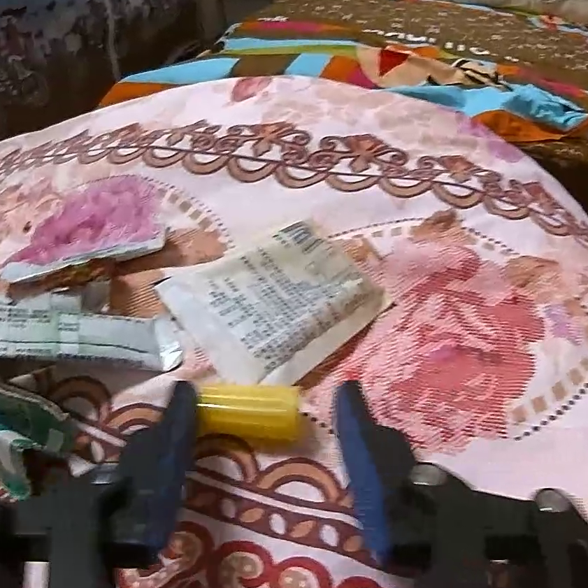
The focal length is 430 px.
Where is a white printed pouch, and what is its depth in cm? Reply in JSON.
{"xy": [272, 298], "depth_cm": 14.8}
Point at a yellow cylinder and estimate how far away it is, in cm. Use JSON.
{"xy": [249, 410], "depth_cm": 11.5}
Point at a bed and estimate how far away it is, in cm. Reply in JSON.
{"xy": [440, 26], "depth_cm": 97.2}
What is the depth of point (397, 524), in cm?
6.7
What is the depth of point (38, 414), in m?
0.111
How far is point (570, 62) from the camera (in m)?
0.797
